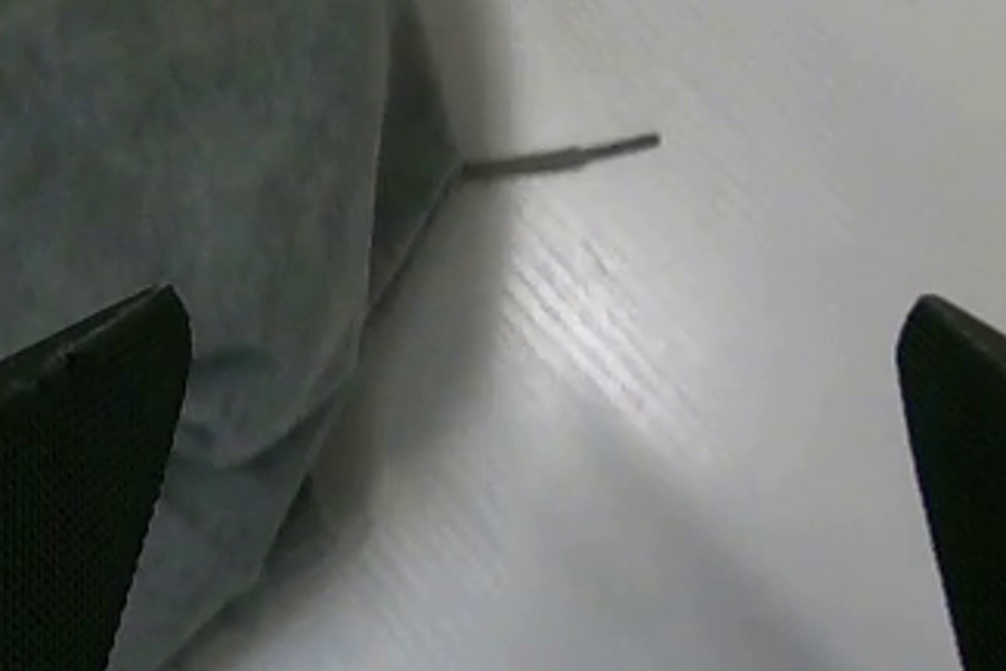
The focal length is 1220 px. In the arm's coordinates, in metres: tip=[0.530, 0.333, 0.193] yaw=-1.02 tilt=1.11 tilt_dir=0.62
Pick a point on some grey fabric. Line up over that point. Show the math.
Grey fabric: at (150, 72)
Spot straight below the gripper: (666, 393)
Error right in the image ≈ -0.109 m
Error up in the image ≈ 0.067 m
Image right, in the arm's axes = (cos(yaw), sin(yaw)) = (cos(-1.02), sin(-1.02)) = (0.523, -0.852)
Image up, in the arm's axes = (-sin(yaw), cos(yaw)) = (0.852, 0.523)
Move = error right * image right + error up * image up = -0.109 * (0.523, -0.852) + 0.067 * (0.852, 0.523) = (0.000, 0.128) m
Target = tip + move = (0.530, 0.333) + (0.000, 0.128) = (0.530, 0.461) m
Distance to move = sqrt(0.000^2 + 0.128^2) = 0.128 m
Already lined up (within 0.02 m)? 0.128 >= 0.02, so no
